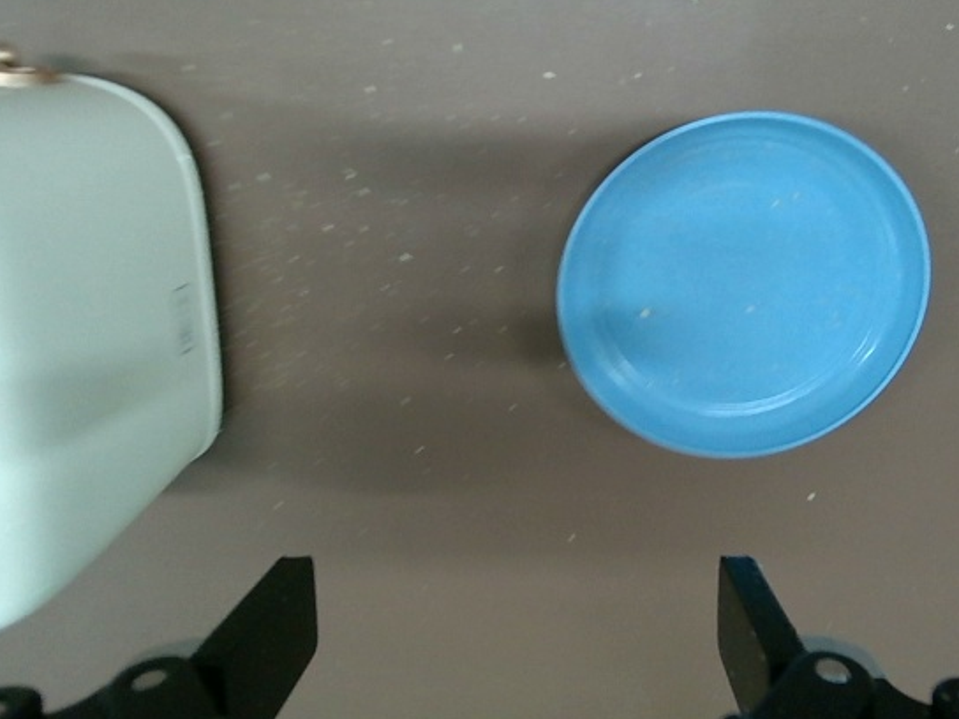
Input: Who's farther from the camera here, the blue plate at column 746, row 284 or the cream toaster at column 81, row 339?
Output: The farther one is the blue plate.
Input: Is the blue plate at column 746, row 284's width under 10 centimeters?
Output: nope
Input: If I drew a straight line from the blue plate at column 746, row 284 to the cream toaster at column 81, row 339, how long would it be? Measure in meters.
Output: Around 0.323 meters, point to point.
